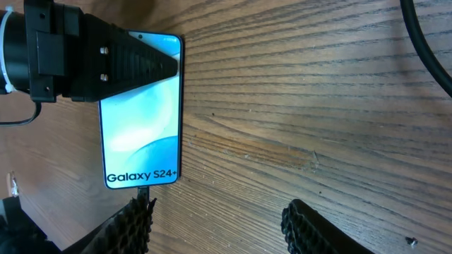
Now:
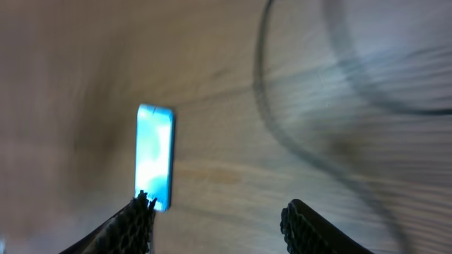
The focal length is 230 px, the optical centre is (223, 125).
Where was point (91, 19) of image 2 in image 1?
out of view
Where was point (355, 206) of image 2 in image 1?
out of view
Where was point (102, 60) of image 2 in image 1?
out of view
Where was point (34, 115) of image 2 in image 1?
hidden
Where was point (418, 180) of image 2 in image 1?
out of view
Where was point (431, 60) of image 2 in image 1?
out of view
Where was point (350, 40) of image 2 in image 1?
out of view
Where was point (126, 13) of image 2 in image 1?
out of view
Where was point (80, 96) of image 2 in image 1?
hidden
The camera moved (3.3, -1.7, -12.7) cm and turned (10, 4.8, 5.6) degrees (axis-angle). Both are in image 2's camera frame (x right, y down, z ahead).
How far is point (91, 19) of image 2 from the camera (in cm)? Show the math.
Match in image 1: out of view, so can't triangulate
Depth by eye ~ 41.7 cm
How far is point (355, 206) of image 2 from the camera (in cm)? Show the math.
Match in image 1: out of view, so can't triangulate
Depth by eye ~ 24.0 cm
